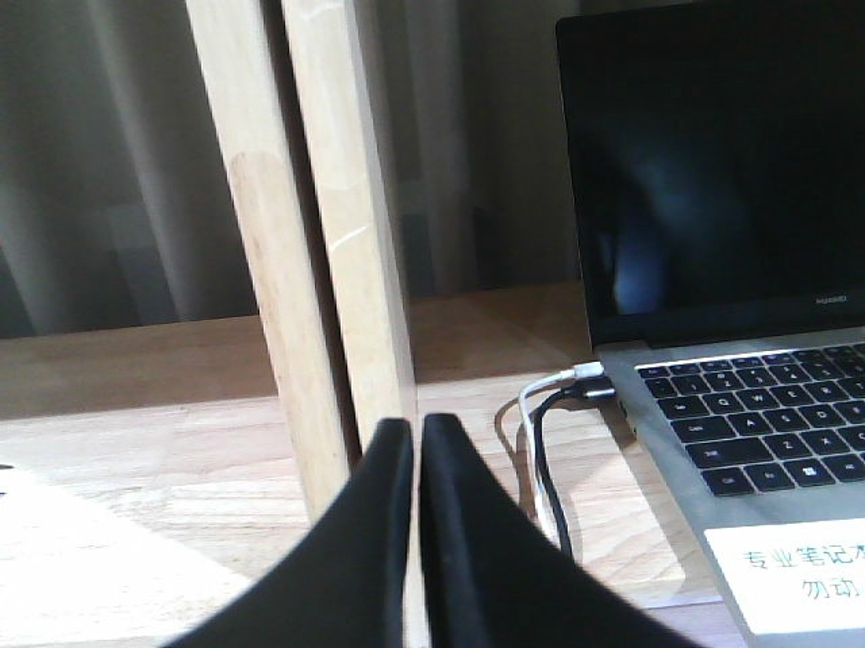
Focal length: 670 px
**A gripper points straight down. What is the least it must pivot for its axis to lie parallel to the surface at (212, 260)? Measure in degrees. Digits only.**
8

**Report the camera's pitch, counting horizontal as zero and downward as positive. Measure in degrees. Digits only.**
26

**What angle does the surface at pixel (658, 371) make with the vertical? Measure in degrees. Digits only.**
87

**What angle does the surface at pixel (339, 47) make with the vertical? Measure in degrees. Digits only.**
3

